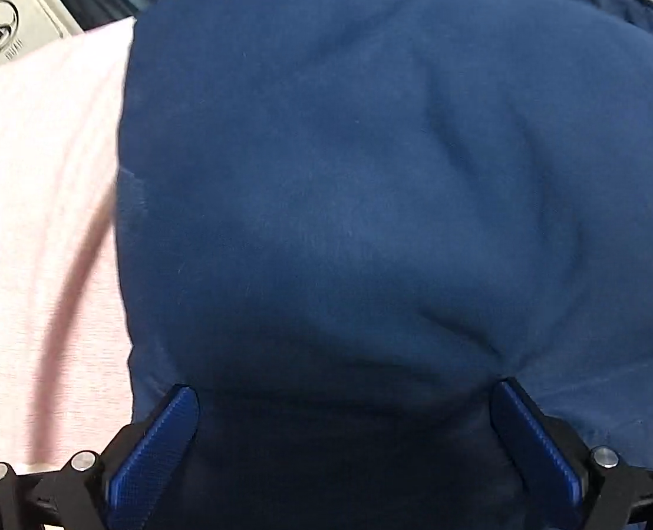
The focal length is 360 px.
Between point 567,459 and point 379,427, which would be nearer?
point 567,459

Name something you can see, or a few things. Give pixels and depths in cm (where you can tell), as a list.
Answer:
- pink polka-dot cover (10, 212)
- large navy blue padded jacket (435, 176): 11.0 cm

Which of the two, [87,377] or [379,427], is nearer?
[379,427]

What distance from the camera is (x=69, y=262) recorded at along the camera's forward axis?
13.9 centimetres

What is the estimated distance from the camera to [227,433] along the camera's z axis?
0.353ft

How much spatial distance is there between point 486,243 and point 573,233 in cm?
3.6

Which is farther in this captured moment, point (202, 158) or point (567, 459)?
point (202, 158)

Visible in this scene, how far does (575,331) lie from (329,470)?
0.312ft

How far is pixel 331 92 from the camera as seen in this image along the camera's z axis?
11.6 cm

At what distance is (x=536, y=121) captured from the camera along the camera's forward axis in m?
0.108

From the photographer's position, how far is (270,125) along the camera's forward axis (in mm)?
116

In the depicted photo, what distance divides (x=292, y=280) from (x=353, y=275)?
1.9 centimetres

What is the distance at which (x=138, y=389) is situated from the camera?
11.5 centimetres

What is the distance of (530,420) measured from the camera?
0.079m

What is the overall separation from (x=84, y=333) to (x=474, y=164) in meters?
0.170

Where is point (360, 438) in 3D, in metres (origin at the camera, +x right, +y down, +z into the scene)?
(0.010, 0.054, 0.104)

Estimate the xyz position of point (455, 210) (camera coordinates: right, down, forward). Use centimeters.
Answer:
(4.0, -1.7, 10.7)

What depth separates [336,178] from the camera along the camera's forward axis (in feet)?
0.364
